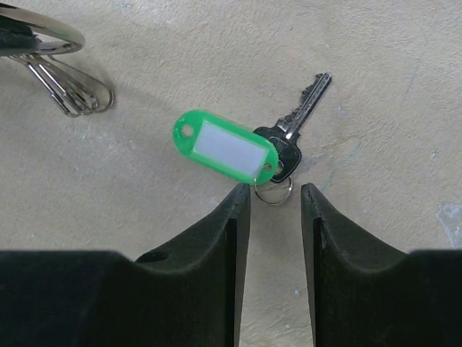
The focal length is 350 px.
- narrower than 50 millimeters, the green tag seen at column 213, row 141? Return a boolean.
- True
- Can u tell how long the green tag seen at column 213, row 141 is
Report lengths in mm.
- That's around 49 millimeters.
- Distance, the black-headed key seen at column 282, row 134 to the green tag seen at column 213, row 141 in mm?
- About 31 millimeters.
